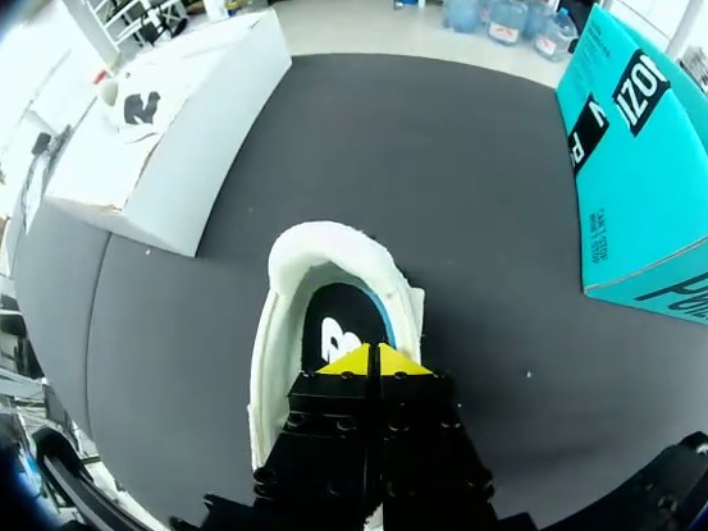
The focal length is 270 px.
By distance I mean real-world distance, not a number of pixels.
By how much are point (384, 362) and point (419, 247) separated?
127 millimetres

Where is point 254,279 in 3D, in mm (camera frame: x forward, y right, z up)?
(218, -84, -12)

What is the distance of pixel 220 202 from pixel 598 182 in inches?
14.13

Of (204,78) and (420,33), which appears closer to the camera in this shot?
(204,78)

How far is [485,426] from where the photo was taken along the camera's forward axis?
0.533ft

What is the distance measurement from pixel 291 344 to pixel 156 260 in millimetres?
221

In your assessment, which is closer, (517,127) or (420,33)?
(517,127)

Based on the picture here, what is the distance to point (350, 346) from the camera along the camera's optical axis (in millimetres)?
133

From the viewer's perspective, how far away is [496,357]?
0.575 feet

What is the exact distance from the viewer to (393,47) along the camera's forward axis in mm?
1351

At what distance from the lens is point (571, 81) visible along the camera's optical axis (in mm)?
183

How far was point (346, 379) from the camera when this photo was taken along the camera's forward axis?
3.31 inches

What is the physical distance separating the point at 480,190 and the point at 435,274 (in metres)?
0.088

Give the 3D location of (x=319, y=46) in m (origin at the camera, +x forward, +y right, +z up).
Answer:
(1.461, -0.287, 1.546)

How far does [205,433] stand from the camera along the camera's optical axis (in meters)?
0.189

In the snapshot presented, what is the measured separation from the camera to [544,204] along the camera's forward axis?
0.199m

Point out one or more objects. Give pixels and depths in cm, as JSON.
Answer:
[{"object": "black insole", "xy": [334, 328], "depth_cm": 13.5}]

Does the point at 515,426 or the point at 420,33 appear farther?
the point at 420,33
